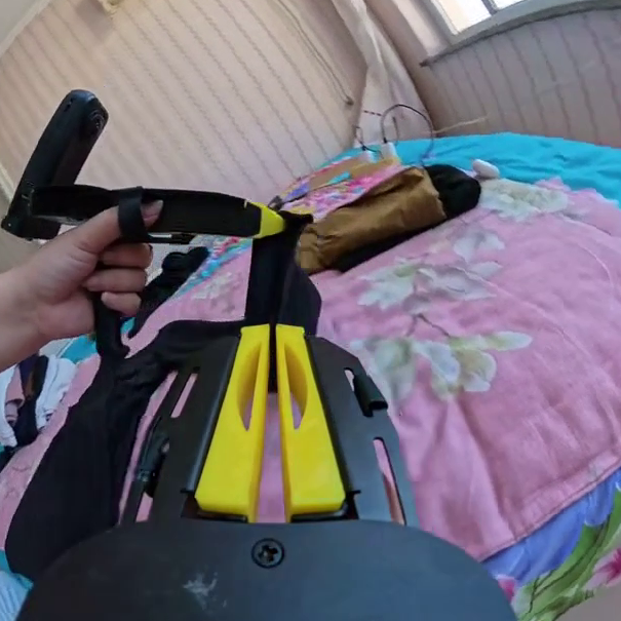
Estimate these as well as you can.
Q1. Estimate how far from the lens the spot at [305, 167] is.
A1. 62.7 inches

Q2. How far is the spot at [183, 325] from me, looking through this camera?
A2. 21.0 inches

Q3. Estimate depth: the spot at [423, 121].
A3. 53.5 inches

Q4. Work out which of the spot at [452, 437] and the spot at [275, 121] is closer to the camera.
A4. the spot at [452, 437]

